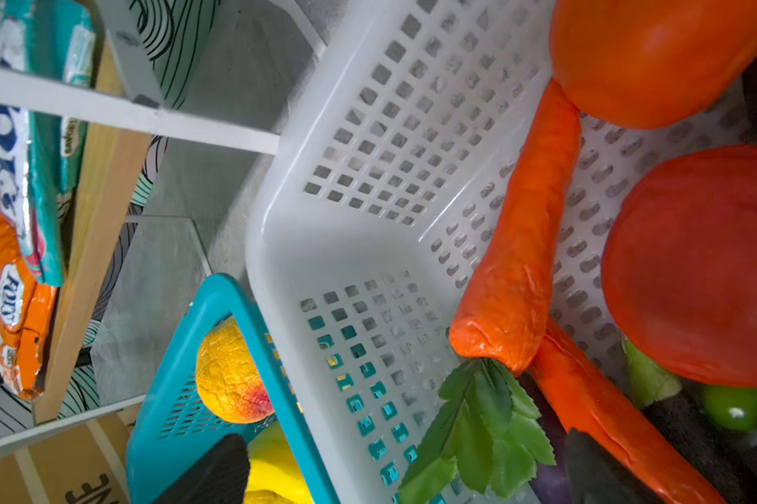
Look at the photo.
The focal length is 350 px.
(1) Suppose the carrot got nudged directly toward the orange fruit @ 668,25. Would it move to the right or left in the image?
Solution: right
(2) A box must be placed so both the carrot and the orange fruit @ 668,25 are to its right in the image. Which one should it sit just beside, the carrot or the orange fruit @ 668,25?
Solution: the carrot
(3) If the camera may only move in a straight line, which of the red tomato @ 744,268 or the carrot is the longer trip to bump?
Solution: the carrot
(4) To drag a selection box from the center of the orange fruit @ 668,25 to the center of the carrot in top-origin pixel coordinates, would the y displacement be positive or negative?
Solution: positive
